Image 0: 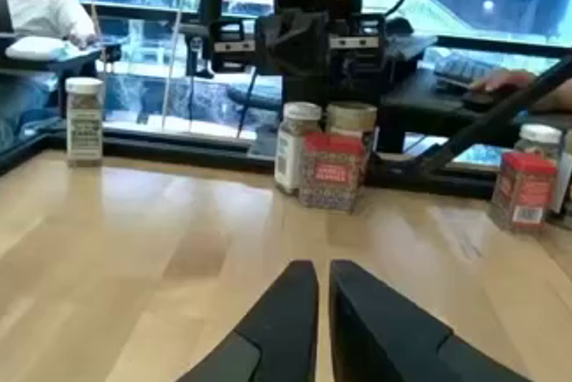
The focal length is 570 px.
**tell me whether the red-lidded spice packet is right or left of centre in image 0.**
right

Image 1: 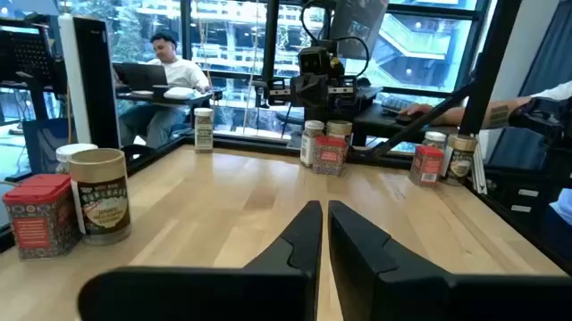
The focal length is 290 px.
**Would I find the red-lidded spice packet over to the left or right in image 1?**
right

